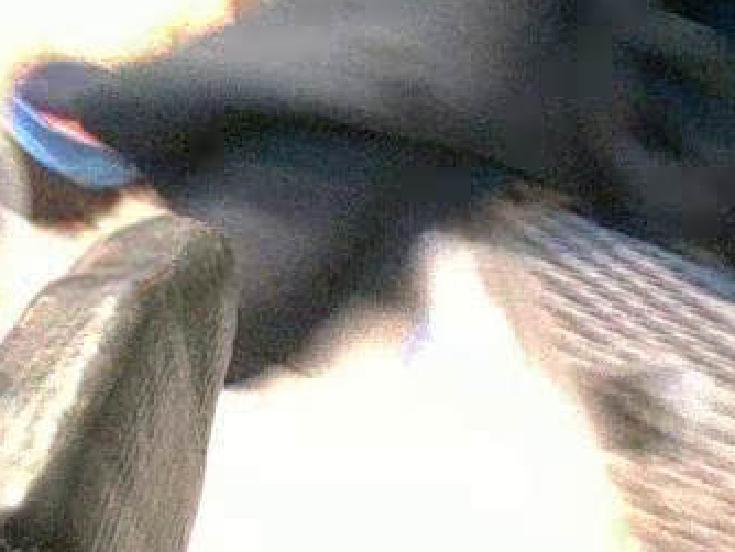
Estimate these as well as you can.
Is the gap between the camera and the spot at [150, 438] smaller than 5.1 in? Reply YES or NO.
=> YES
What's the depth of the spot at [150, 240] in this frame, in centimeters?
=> That's 8.7 cm.
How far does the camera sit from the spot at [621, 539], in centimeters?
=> Depth: 16.8 cm.
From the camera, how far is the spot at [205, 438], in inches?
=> 3.5 in, roughly.
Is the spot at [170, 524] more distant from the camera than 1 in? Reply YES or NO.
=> YES
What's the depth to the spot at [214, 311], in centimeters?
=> It's about 9.2 cm away.
